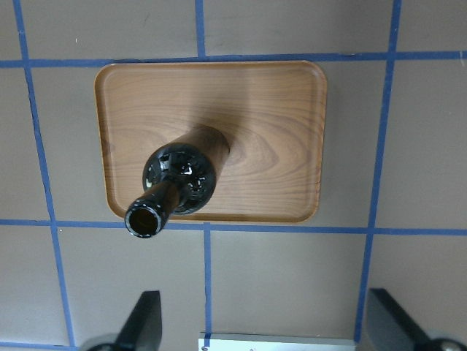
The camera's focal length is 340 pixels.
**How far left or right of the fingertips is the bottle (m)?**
left 0.06

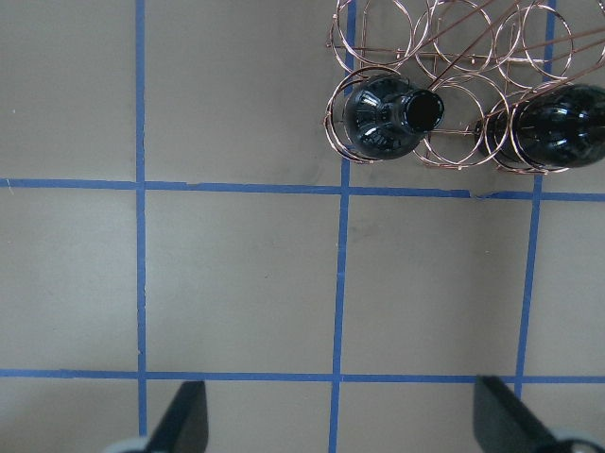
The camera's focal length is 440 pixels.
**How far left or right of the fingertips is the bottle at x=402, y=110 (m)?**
right 0.05

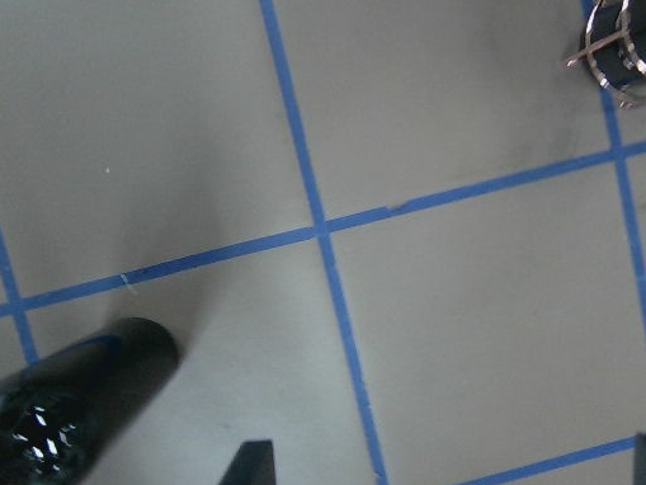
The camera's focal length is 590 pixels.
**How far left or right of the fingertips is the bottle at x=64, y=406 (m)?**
left 0.19

